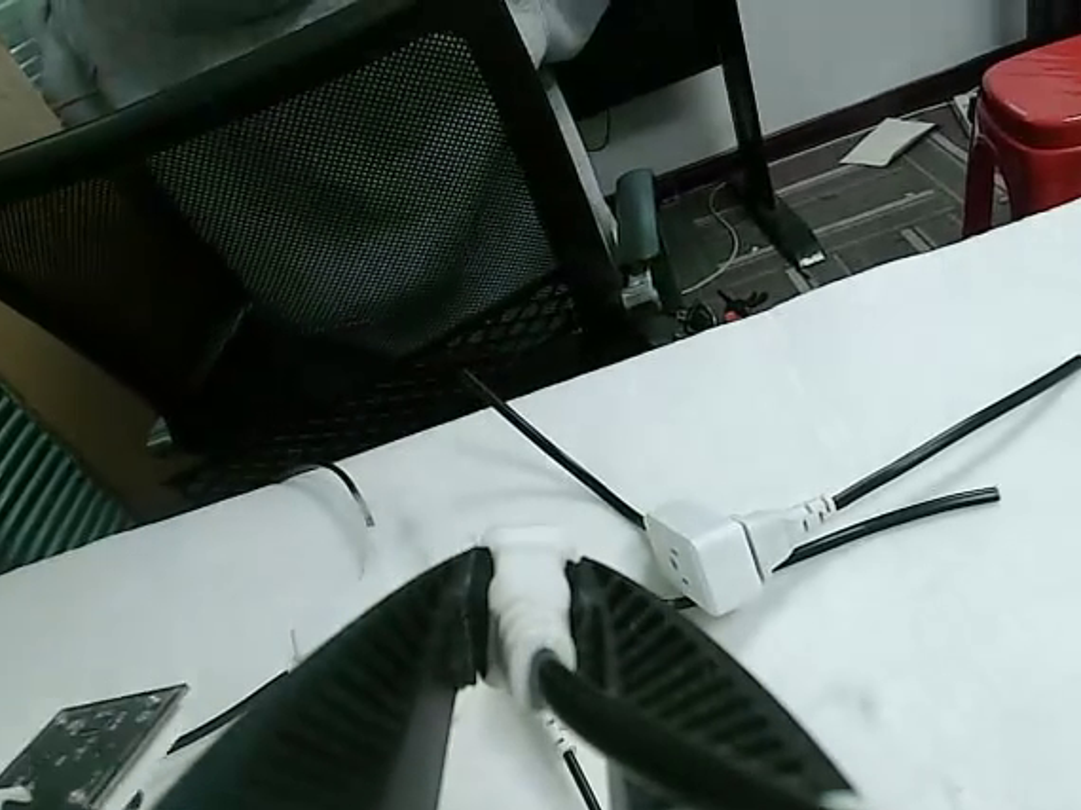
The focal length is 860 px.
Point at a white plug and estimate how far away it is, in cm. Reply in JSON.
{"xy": [518, 604], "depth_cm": 11.9}
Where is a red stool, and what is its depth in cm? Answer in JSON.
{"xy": [1078, 97], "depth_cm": 98.2}
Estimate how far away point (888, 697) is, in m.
0.269
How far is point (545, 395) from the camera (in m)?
0.445
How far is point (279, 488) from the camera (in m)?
0.469
